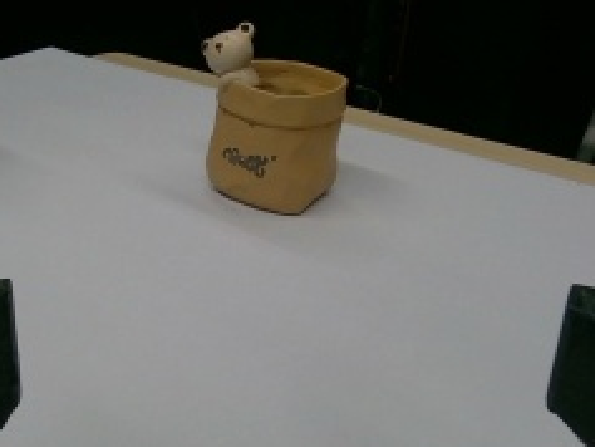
[INFO] the tan pouch measured width: 76 mm
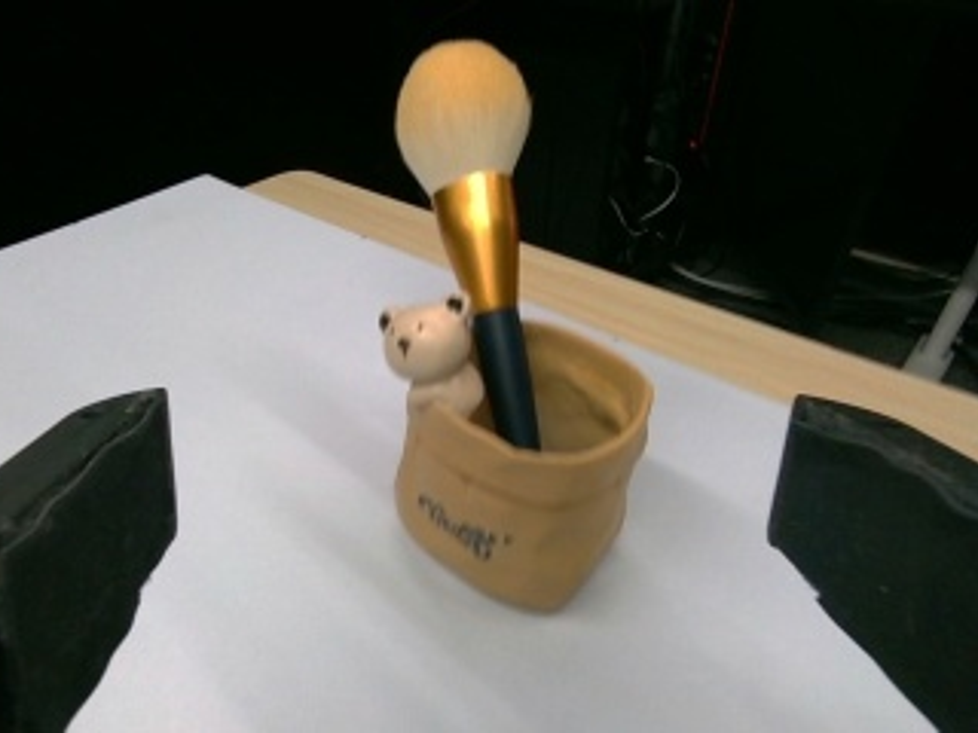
[INFO] the gold ferrule measured width: 26 mm
